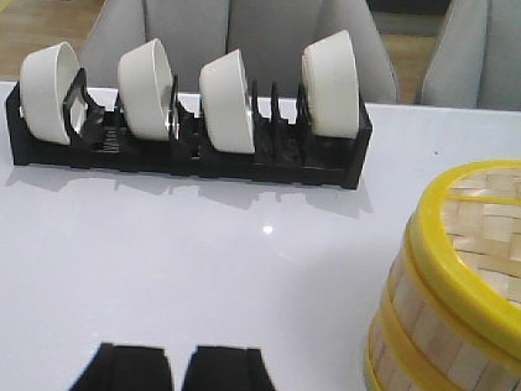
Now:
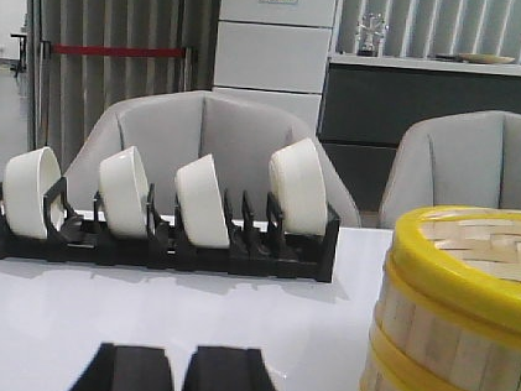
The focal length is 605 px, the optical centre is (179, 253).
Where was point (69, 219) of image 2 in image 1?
[91, 114]
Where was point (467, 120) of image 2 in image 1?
out of view
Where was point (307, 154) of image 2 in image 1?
[341, 52]
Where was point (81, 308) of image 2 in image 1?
[106, 230]
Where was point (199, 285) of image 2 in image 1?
[222, 195]
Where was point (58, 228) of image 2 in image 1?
[80, 130]
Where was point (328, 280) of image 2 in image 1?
[354, 187]
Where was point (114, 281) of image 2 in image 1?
[138, 192]
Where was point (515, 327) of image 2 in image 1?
[514, 353]
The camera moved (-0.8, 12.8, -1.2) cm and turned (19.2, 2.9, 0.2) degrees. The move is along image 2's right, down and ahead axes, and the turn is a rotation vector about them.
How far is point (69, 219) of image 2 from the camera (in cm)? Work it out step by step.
Same point in image 1: (91, 114)
Lens distortion: small
Corrected for the turn = (91, 114) rotated by (-19.2, -2.9, -0.2) degrees = (61, 319)
Shift in y = 319 - 219 = 100 px
Pixels from centre = 319 - 253 = 66 px
Depth = (focal length * move down - pixels from centre * move ahead) / shift = (605 * 12.8 - 66 * (-1.2)) / 100 = (7744 - (-79.2)) / 100 = 7823.2 / 100 = 78.2 cm
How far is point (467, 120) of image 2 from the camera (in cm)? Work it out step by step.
Same point in image 1: out of view, so can't triangulate
Depth ≈ 110.1 cm
